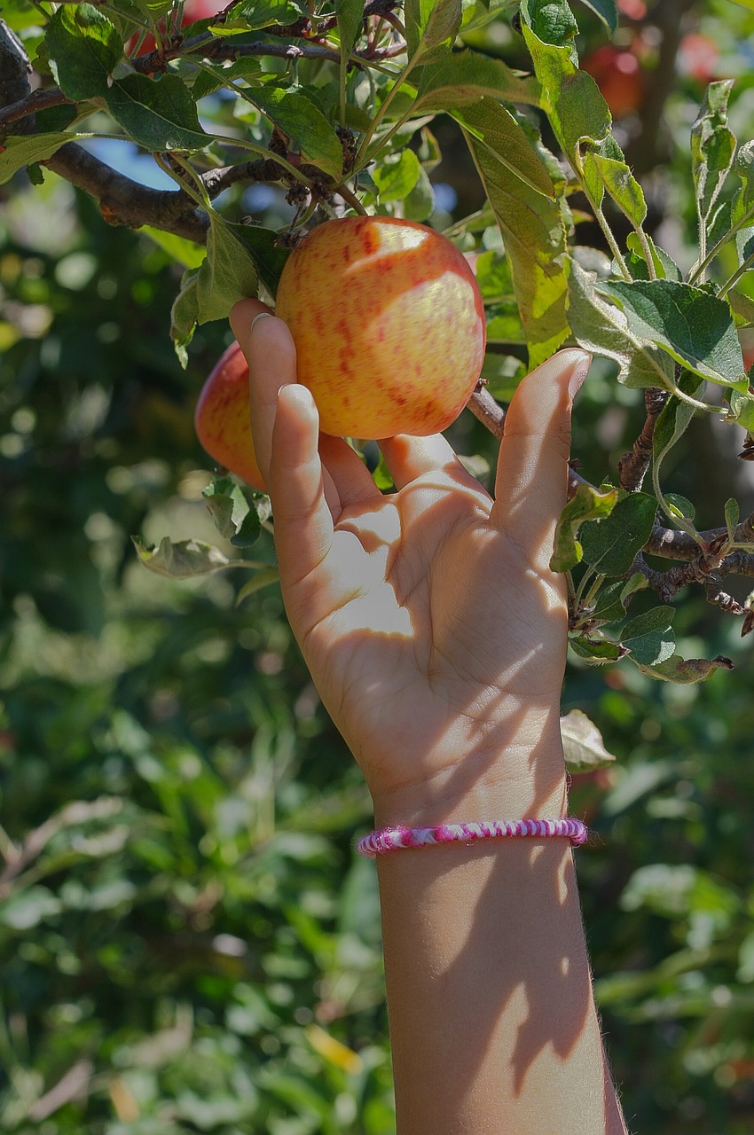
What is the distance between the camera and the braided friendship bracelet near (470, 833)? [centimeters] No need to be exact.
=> 44 cm
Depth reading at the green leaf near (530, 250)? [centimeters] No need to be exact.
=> 46 cm
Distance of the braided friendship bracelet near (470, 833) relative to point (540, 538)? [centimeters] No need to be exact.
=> 8 cm
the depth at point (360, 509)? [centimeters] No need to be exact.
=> 49 cm
